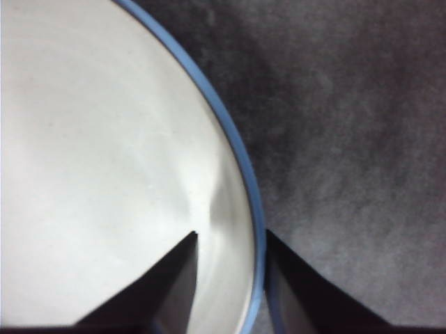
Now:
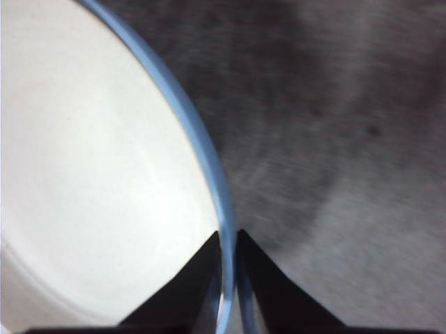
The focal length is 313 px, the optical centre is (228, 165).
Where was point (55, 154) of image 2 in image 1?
out of view
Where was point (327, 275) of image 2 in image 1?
hidden
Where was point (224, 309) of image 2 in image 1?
moved
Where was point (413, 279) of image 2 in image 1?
hidden
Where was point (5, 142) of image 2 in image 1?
out of view
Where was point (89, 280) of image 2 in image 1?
out of view
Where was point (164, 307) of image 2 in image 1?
on the gripper
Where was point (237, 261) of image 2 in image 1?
on the gripper
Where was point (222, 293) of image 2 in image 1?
on the gripper
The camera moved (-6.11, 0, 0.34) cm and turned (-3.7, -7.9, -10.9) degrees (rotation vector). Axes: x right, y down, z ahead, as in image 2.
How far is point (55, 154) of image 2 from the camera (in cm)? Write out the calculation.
Match in image 1: out of view, so can't triangulate
Estimated depth ≈ 15.9 cm
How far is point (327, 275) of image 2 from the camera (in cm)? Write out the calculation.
Match in image 1: hidden, so can't triangulate
Estimated depth ≈ 16.2 cm
